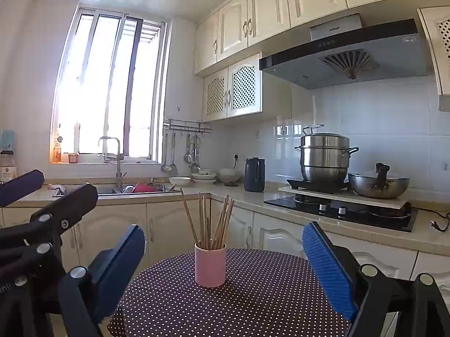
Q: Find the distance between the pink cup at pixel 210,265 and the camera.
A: About 51.0 cm.
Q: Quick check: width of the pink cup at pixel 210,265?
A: About 7.8 cm.
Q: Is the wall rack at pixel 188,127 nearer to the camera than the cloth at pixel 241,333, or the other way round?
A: The cloth.
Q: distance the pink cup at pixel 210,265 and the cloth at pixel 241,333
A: About 19.9 cm.
